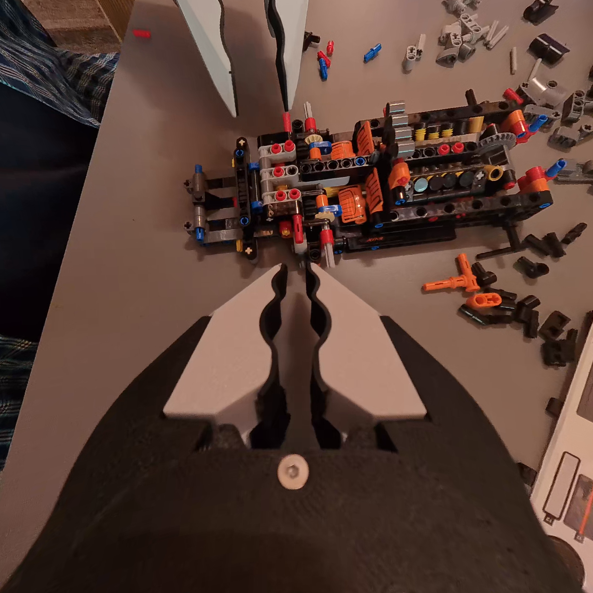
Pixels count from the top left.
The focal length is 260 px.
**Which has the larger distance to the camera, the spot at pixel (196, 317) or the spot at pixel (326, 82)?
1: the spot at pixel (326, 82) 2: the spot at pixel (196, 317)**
1

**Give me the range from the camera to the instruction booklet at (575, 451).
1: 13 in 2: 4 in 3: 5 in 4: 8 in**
3

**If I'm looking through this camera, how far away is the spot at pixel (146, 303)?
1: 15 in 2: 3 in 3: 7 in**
3

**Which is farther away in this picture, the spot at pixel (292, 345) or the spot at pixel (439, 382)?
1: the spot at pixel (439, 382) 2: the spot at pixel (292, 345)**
2

